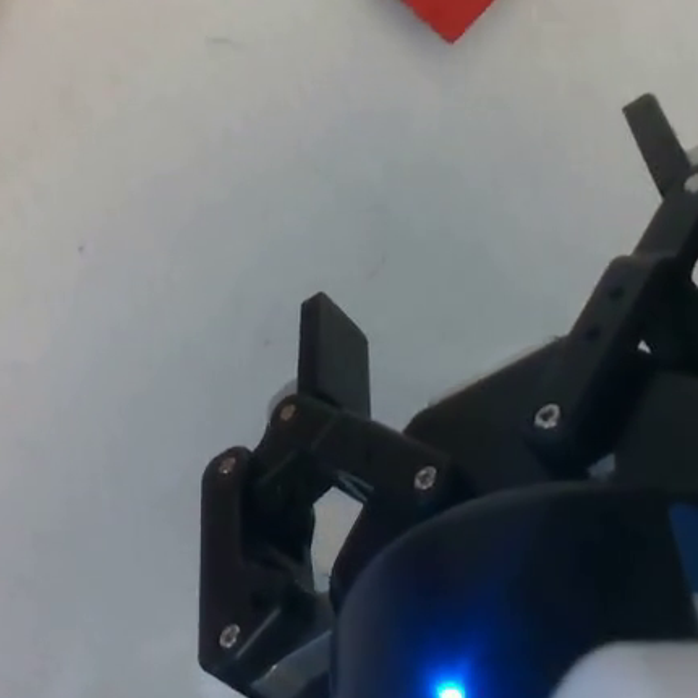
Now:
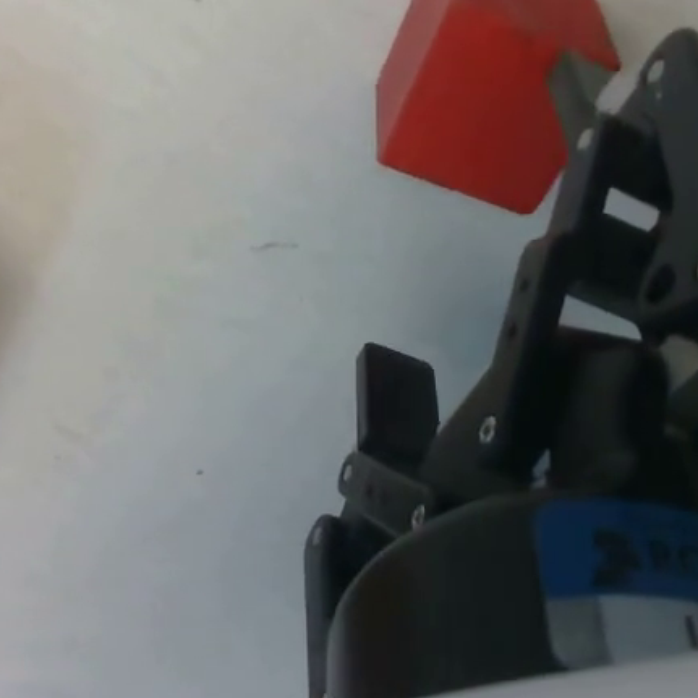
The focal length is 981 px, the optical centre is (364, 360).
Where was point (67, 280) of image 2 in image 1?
[36, 21]
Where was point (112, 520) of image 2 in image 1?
out of view
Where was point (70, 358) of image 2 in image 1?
[8, 99]
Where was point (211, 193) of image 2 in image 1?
out of view
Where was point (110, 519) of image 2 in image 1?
out of view
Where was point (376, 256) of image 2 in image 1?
[304, 82]
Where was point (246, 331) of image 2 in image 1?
[175, 119]
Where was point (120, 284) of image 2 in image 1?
[82, 39]
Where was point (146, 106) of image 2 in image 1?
out of view
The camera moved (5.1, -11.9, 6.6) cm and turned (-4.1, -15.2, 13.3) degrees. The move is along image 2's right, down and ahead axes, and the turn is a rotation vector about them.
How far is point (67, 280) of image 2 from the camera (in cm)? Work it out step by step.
Match in image 1: (36, 21)
Lens distortion: small
Corrected for the turn = (36, 21) rotated by (4.1, 15.2, -13.3) degrees = (228, 17)
Disparity in y = 17 - 280 = -263 px
Pixels from centre = 17 - 360 = -343 px
Depth = (focal length * move down - pixels from centre * move ahead) / disparity = (981 * (-11.9) - (-343) * 6.6) / (-263) = (-11673.9 - (-2263.8)) / (-263) = -9410.1 / (-263) = 35.8 cm
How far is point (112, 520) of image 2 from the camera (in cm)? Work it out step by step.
Match in image 1: out of view, so can't triangulate
Depth: about 45.1 cm
